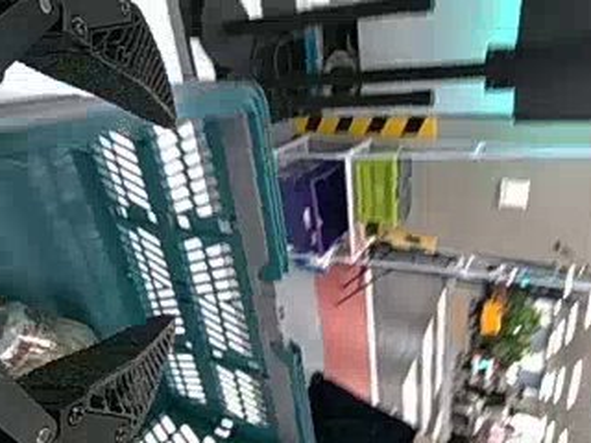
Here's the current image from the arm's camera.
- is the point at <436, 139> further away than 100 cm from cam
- Yep
